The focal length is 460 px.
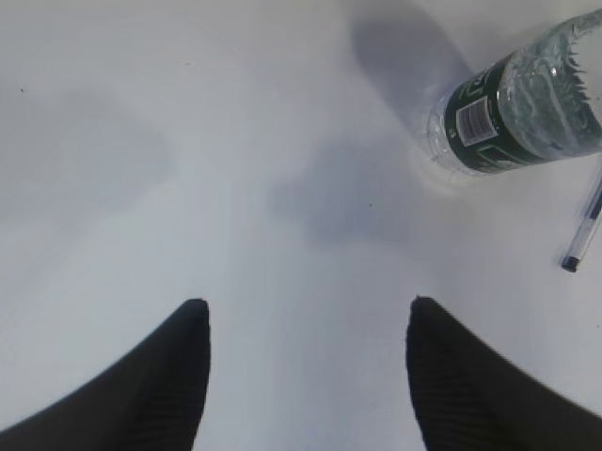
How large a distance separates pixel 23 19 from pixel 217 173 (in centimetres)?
13.0

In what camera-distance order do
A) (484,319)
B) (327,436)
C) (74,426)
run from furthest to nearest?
(484,319)
(327,436)
(74,426)

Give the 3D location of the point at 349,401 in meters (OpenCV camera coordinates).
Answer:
(0.029, 0.114, 0.278)

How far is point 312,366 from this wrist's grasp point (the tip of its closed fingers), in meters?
0.17

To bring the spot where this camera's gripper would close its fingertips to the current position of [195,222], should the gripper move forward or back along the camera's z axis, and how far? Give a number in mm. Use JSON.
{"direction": "forward", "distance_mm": 143}

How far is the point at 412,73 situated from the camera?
0.962 ft

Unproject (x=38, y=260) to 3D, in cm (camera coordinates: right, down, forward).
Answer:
(-13.9, 2.7, 24.7)

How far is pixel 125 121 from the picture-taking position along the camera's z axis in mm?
257

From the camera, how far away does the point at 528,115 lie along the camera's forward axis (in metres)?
0.20

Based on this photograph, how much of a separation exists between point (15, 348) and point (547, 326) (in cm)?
31.8

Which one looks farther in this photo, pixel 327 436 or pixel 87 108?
pixel 327 436

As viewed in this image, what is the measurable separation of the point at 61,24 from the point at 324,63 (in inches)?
5.78

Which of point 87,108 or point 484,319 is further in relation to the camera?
point 484,319

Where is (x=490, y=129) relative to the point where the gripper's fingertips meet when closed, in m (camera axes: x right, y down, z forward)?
(0.090, -0.071, 0.106)

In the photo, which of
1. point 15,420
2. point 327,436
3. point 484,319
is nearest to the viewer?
point 15,420

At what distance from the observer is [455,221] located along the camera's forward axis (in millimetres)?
296

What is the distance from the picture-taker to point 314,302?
276mm

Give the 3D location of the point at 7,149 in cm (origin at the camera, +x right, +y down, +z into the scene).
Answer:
(-15.4, -3.2, 24.5)

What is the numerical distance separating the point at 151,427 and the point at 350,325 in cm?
21.2

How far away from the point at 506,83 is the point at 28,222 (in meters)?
0.25

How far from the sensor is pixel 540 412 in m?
0.07

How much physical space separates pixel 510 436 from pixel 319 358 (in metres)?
0.22

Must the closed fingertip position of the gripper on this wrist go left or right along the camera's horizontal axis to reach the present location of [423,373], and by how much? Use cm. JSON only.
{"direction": "right", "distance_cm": 2.6}

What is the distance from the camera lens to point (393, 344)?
0.935ft

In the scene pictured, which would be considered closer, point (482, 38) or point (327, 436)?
point (327, 436)

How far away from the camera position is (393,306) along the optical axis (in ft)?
0.94

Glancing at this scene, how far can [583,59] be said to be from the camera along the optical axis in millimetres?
178
